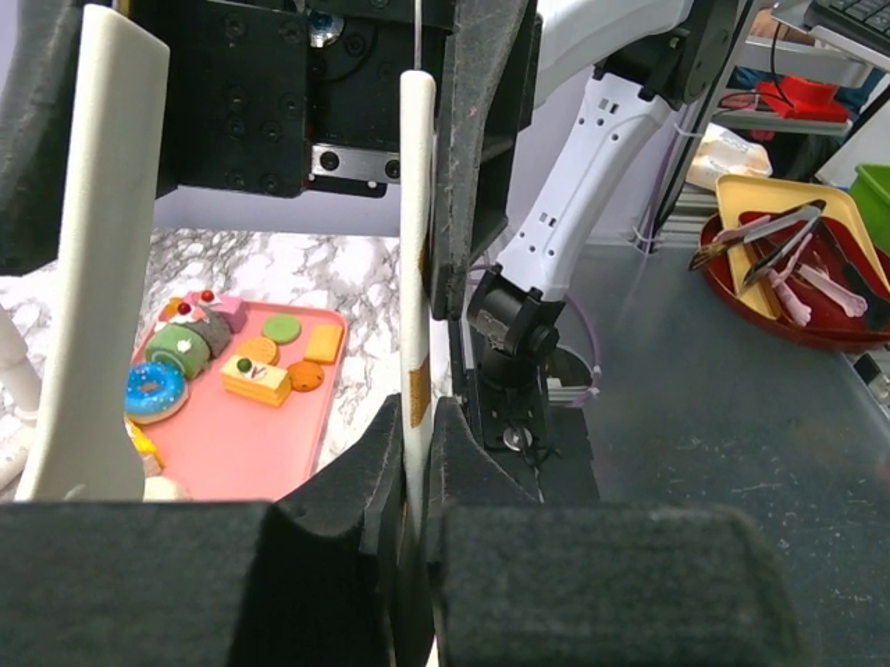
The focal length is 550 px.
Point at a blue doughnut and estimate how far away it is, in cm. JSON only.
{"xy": [156, 385], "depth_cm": 54.8}
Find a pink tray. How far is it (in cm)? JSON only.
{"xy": [232, 448], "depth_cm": 53.6}
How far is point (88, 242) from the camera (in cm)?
9.7
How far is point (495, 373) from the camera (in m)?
0.588
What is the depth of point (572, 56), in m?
0.321
